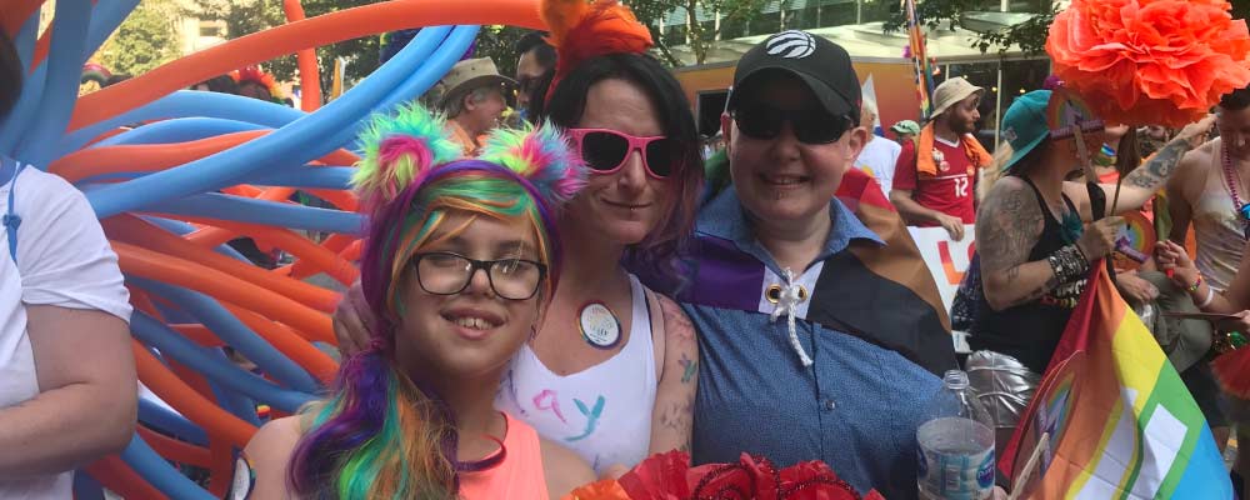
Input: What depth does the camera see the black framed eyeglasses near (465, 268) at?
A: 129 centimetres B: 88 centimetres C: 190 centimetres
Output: A
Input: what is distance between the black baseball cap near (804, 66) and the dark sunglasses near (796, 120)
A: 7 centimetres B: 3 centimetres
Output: A
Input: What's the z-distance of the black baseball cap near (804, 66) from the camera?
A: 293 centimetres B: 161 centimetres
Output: B
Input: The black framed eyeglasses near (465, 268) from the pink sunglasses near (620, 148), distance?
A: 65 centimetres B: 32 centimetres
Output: B
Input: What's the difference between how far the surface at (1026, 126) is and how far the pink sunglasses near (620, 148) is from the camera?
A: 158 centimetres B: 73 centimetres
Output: B
